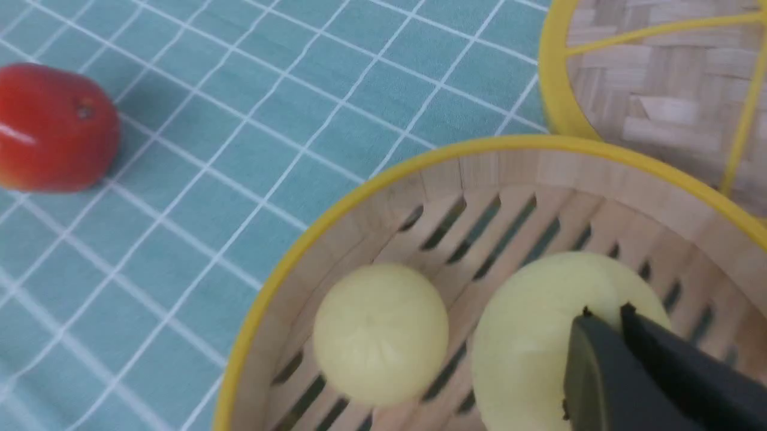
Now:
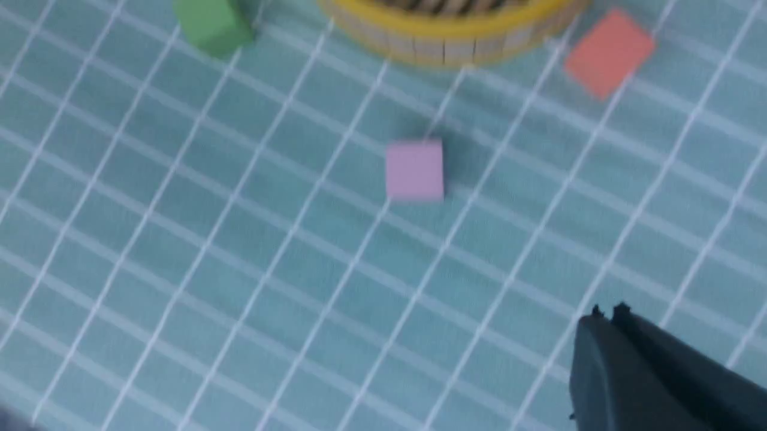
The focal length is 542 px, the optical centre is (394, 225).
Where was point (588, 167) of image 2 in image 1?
out of view
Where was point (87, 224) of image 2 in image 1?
out of view
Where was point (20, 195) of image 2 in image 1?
out of view
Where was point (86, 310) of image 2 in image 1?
out of view
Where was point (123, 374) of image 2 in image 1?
out of view
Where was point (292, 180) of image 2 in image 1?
out of view
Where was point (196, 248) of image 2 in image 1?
out of view
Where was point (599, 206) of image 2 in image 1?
out of view
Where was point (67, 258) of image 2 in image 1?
out of view
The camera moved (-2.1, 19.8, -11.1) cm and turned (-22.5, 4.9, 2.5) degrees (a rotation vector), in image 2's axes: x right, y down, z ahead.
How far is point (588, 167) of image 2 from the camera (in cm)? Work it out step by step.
Match in image 1: out of view, so can't triangulate
Depth ≈ 35.3 cm
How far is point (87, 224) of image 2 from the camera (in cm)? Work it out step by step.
Match in image 1: out of view, so can't triangulate
Depth ≈ 44.1 cm
